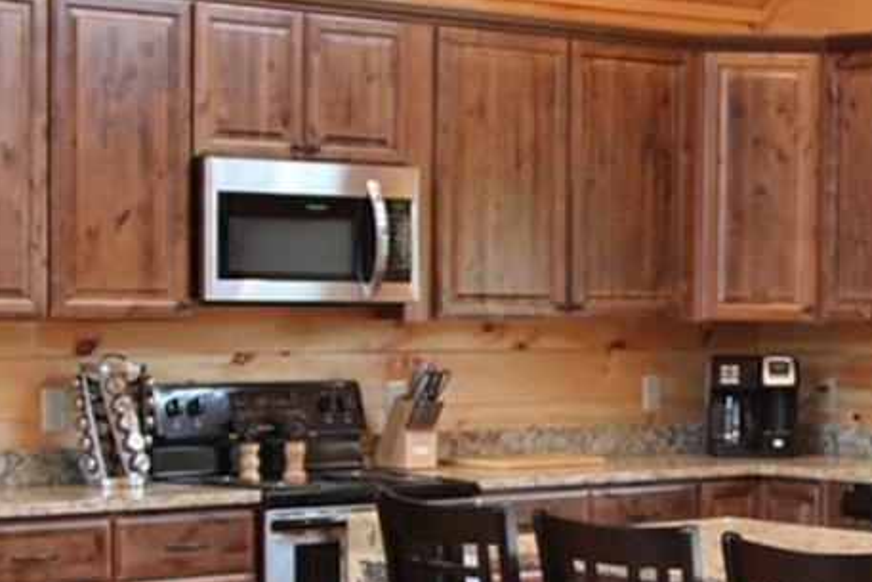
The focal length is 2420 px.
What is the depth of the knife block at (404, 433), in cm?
721.1
